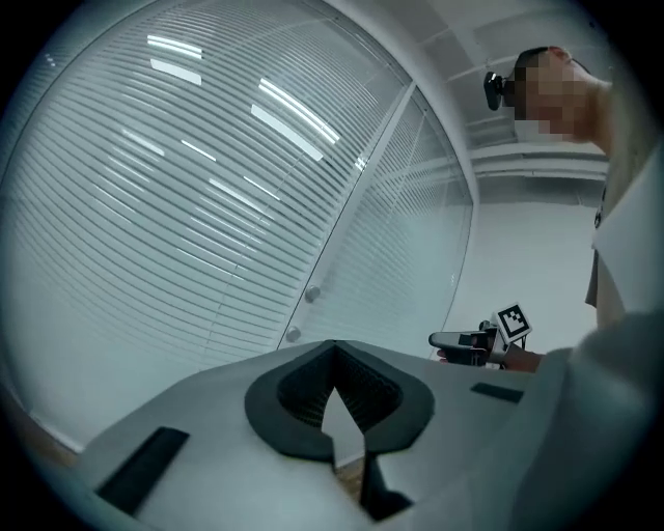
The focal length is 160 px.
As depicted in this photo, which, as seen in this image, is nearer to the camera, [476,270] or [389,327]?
[389,327]

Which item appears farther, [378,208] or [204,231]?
[378,208]

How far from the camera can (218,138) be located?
227 millimetres

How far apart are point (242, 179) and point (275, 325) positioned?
330 millimetres

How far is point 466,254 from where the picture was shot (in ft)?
3.711

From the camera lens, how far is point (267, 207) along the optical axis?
309mm

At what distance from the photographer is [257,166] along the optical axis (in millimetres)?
284

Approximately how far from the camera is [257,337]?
0.326 m

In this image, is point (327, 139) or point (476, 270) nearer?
point (327, 139)

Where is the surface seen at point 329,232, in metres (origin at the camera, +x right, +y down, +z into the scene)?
(-0.009, -0.080, 0.394)

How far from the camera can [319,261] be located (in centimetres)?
38.8

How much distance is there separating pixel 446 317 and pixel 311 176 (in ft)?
4.351

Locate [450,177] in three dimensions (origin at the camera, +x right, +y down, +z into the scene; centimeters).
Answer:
(82.0, -60.2, 85.6)

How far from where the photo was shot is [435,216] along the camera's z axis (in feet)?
2.386

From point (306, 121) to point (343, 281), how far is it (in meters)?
0.447

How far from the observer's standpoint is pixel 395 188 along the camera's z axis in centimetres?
52.7

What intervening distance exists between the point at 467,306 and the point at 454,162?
1144 millimetres

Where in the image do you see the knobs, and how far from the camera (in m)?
(310, 296), 0.386 m

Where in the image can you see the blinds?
(175, 197)
